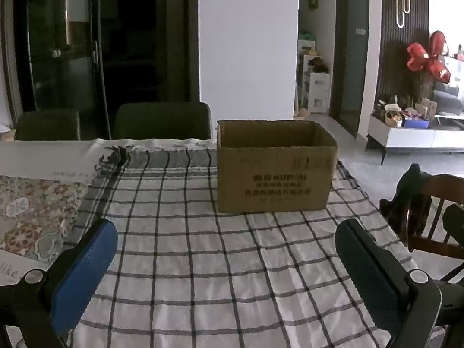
Prompt: distance the checked cloth at (225, 284) and the patterned mat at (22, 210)
(in metres) Return JSON.
Response: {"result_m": 0.514}

Prompt: How wide is the brown cardboard box, so I know how far to open the claw (metres)? Return JSON.
Response: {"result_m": 0.229}

Prompt: Give the depth of the brown cardboard box relative to the camera. (in metres) Return JSON.
Response: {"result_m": 0.488}

